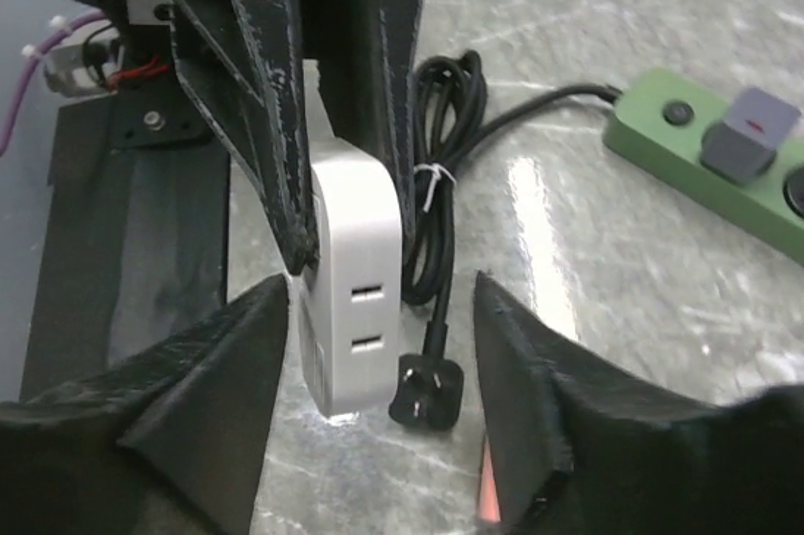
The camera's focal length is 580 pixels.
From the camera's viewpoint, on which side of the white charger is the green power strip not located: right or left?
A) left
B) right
A)

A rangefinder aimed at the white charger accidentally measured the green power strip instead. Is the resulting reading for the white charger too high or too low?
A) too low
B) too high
B)

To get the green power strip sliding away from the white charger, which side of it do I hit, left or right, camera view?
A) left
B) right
A)

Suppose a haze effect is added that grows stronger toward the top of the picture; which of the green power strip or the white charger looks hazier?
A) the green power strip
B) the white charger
A)

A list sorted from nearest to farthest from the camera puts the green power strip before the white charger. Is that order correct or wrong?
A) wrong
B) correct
A)

